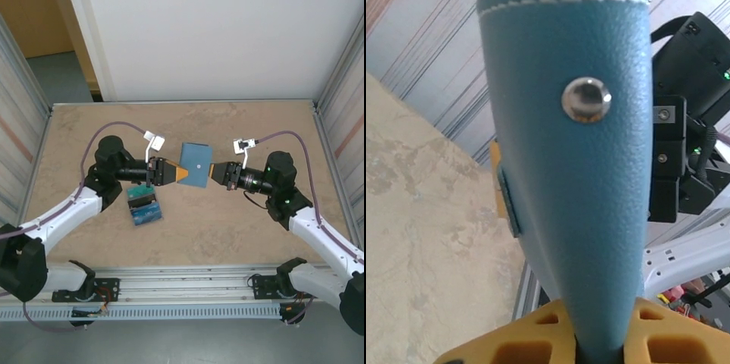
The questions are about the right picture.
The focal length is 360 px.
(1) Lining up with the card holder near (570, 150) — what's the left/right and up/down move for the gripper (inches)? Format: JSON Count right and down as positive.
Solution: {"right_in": -0.2, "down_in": -2.1}
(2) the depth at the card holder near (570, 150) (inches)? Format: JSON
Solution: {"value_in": 2.0}
